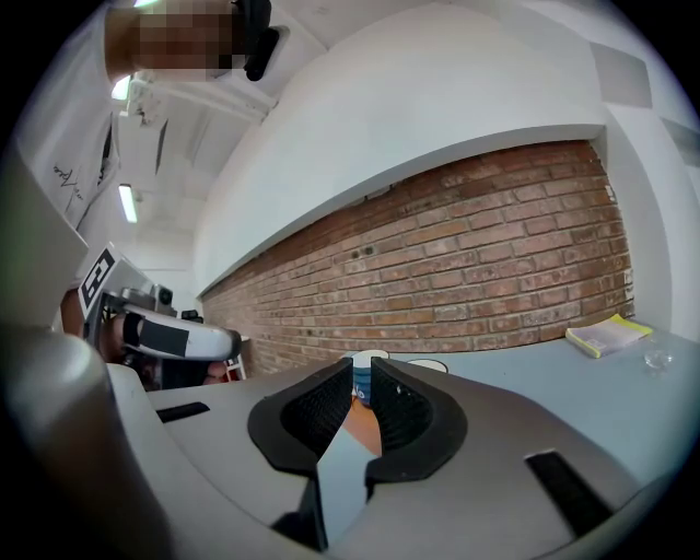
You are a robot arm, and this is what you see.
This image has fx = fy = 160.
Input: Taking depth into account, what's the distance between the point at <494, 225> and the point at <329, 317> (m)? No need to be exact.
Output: 0.80 metres
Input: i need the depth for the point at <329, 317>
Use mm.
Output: 822 millimetres
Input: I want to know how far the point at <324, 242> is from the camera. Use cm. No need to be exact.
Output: 83 centimetres
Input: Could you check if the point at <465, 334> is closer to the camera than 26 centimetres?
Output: no
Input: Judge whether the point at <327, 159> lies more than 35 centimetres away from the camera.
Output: yes
